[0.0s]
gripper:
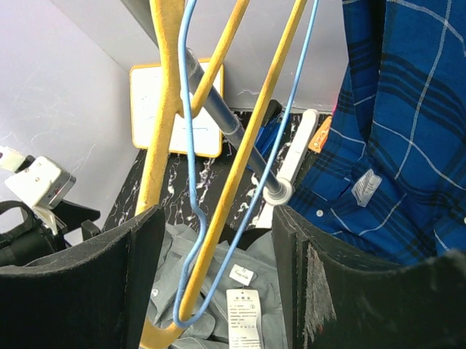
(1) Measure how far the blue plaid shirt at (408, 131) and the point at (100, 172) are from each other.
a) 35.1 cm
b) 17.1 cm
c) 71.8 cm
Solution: c) 71.8 cm
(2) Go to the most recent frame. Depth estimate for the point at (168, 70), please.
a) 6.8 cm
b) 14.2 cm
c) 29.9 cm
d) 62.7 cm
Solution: b) 14.2 cm
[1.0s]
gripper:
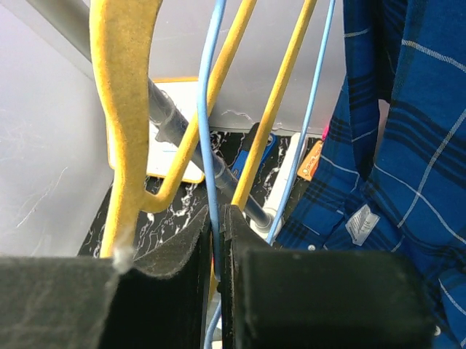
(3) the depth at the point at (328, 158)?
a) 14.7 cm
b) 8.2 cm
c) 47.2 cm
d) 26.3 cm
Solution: c) 47.2 cm
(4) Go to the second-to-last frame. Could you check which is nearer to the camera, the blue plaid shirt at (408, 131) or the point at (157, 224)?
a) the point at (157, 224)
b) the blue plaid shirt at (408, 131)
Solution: a) the point at (157, 224)
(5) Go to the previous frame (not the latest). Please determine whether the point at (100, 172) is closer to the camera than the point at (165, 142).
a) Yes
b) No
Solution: b) No
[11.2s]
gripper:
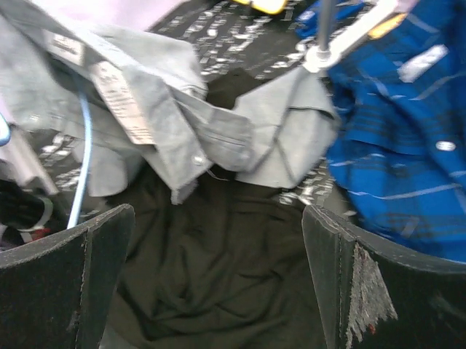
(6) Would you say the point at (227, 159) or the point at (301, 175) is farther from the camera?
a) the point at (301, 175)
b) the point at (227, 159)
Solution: a) the point at (301, 175)
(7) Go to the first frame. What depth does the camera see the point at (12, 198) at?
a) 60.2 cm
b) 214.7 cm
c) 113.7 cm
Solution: a) 60.2 cm
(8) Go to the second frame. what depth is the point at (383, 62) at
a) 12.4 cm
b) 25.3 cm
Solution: b) 25.3 cm
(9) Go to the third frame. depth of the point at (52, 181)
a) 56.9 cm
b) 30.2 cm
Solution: a) 56.9 cm
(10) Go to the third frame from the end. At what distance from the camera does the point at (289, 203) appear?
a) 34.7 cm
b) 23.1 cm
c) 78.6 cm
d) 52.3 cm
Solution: d) 52.3 cm
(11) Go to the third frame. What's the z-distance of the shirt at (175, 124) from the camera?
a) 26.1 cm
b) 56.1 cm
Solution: a) 26.1 cm
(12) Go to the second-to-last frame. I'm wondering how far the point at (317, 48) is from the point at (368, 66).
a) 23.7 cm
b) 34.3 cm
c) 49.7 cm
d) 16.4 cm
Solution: d) 16.4 cm
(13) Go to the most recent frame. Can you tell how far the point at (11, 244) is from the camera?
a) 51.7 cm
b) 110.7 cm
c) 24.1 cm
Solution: a) 51.7 cm
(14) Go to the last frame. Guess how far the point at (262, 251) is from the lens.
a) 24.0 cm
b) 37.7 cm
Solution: b) 37.7 cm
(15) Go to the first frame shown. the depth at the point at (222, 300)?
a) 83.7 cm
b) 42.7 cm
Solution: b) 42.7 cm
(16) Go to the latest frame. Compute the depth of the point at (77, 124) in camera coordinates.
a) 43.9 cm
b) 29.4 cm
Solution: b) 29.4 cm
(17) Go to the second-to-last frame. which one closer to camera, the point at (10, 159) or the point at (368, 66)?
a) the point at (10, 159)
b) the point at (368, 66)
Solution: b) the point at (368, 66)
